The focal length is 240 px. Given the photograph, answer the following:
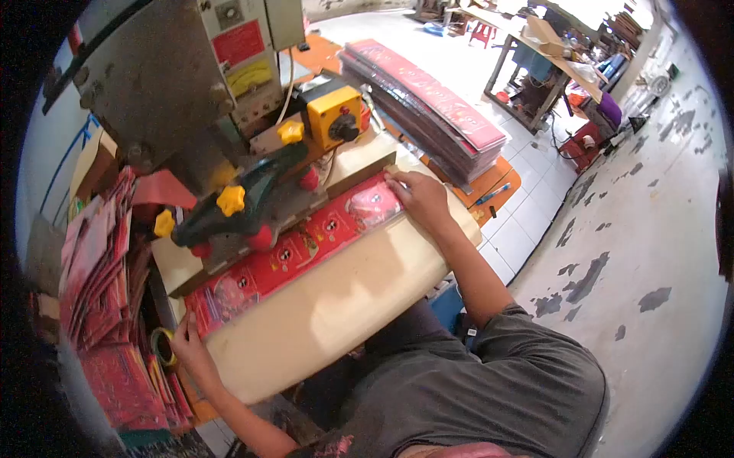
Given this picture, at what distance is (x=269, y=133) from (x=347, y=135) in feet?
0.451

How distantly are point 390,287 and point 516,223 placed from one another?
1.430m

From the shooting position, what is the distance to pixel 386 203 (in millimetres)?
477

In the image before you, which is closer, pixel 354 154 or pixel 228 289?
pixel 228 289

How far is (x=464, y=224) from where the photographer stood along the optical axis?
1.559 ft

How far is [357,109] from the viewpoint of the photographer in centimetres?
30.6

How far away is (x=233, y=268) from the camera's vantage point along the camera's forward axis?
40.4 centimetres

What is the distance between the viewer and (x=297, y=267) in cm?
41.4

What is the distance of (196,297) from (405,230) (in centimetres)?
47.3

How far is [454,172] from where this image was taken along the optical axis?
0.534 m

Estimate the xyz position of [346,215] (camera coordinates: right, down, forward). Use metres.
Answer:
(-0.058, -0.015, 0.460)

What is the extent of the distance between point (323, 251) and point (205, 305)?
285mm

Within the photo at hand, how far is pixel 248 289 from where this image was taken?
0.389m

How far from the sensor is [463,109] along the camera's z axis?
46.3 centimetres

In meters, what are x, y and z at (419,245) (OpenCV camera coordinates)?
(0.086, 0.044, 0.455)

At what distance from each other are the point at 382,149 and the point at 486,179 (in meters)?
0.270

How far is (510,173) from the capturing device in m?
0.556

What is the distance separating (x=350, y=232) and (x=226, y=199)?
255 mm

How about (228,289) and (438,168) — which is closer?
(228,289)

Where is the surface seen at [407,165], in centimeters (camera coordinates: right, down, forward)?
(6.9, -12.9, 50.9)
